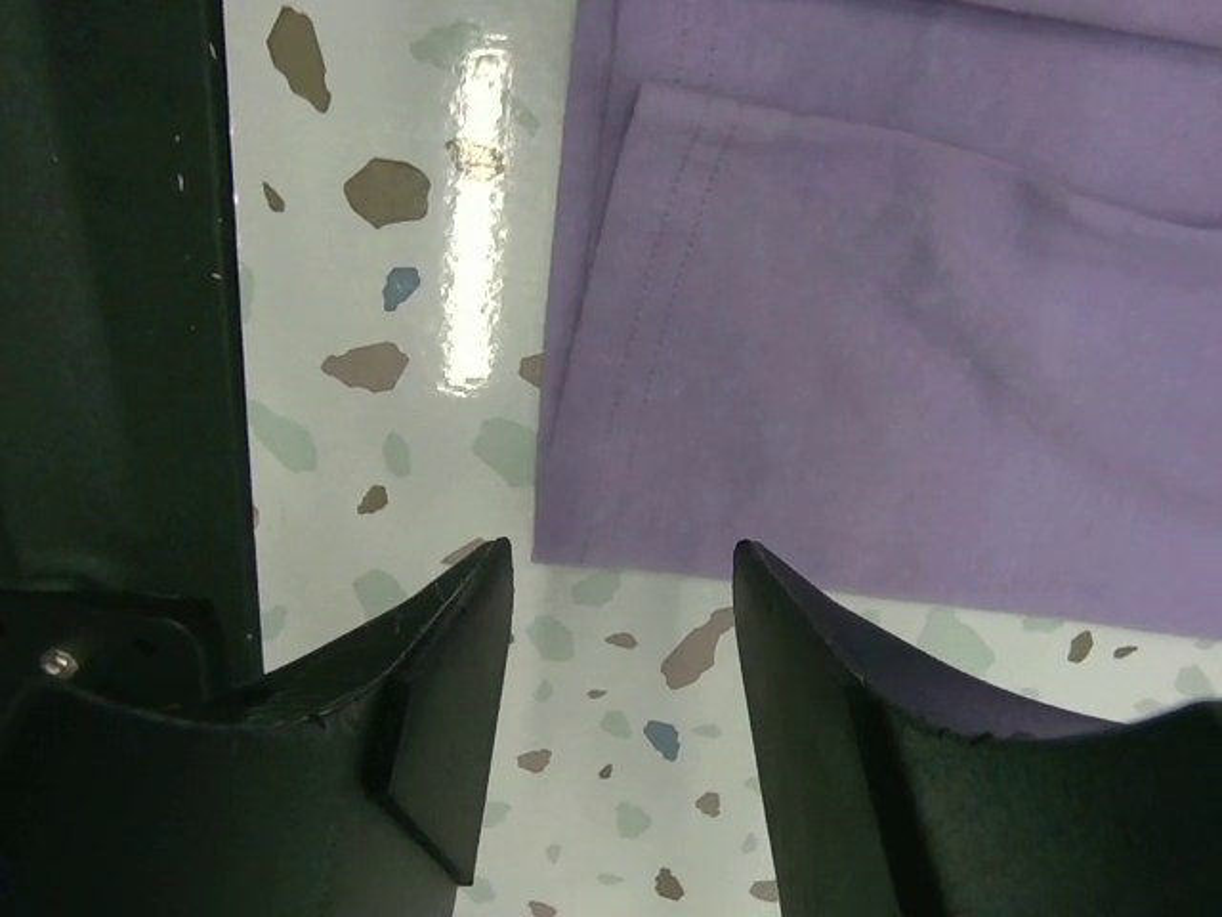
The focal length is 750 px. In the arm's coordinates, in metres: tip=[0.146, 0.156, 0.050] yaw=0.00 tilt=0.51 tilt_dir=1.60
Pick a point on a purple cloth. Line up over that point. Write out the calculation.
Purple cloth: at (913, 358)
Spot straight below the gripper: (624, 478)
Gap right in the image ≈ 0.068 m
Gap up in the image ≈ 0.031 m
Image right, in the arm's axes = (cos(yaw), sin(yaw)) = (cos(0.00), sin(0.00)) = (1.000, 0.000)
Image up, in the arm's axes = (-sin(yaw), cos(yaw)) = (0.000, 1.000)
Move = gap right × image right + gap up × image up = 0.068 × (1.000, 0.000) + 0.031 × (0.000, 1.000) = (0.068, 0.031) m
New position = tip + move = (0.146, 0.156) + (0.068, 0.031) = (0.214, 0.187) m
Length of the move = √(0.068² + 0.031²) = 0.075 m
Lined up before the move (within 0.02 m)? 0.075 ≥ 0.02, so no
